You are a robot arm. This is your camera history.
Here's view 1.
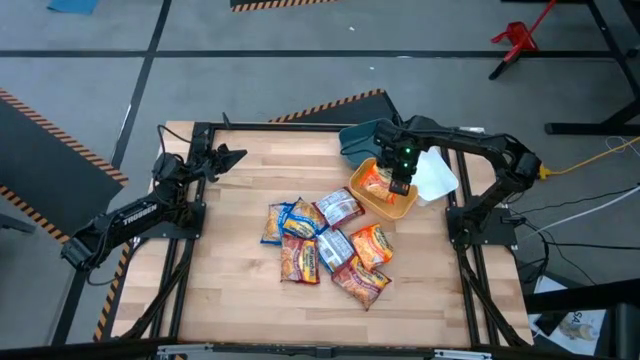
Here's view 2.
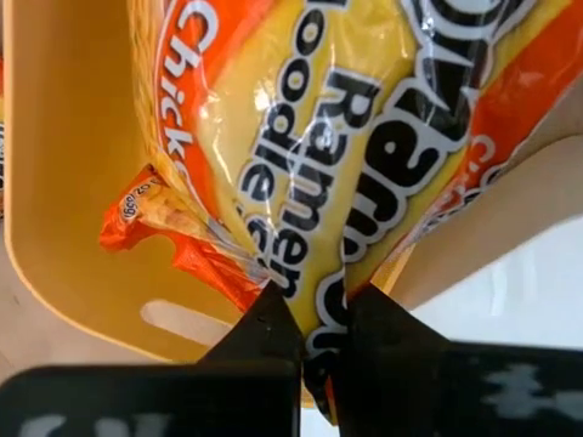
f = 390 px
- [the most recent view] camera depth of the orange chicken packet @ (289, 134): 0.068 meters.
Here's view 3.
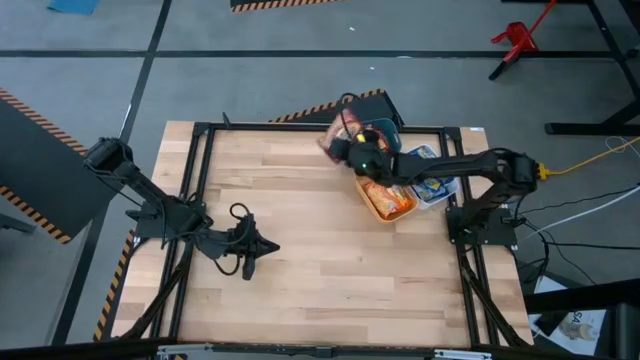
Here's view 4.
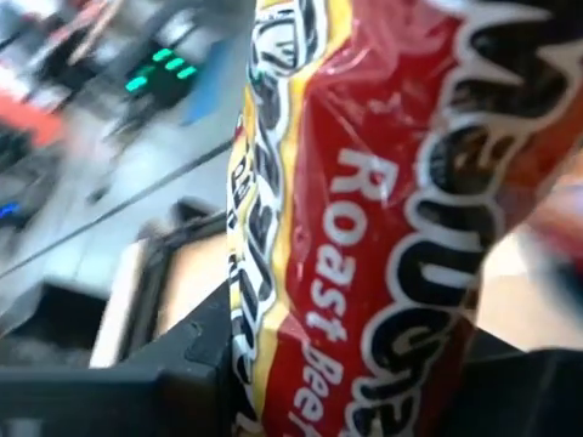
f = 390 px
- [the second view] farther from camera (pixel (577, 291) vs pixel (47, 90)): Pixel (577, 291).
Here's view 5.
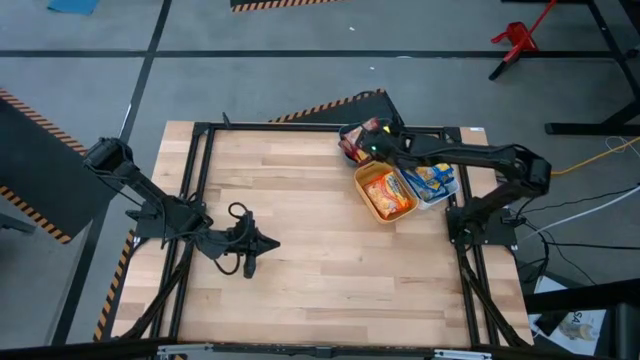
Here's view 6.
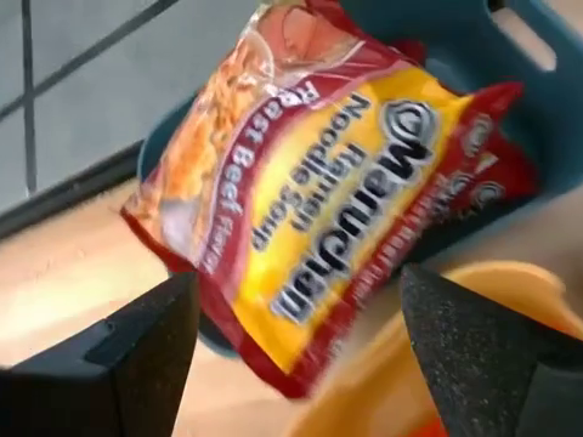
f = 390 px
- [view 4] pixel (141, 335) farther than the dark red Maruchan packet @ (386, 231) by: 0.509 meters.
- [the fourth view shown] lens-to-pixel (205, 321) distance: 0.070 meters.
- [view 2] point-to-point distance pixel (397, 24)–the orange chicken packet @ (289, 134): 0.023 meters.
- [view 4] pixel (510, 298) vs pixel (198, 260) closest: Pixel (510, 298).
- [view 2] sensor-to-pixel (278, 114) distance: 0.068 meters.
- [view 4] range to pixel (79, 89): 3.545 meters.
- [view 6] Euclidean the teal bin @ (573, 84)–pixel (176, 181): 0.173 meters.
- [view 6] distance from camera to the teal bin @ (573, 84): 0.161 meters.
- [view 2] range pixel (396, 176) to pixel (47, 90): 0.115 meters.
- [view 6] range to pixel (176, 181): 0.190 meters.
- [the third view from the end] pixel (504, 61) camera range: 0.043 meters.
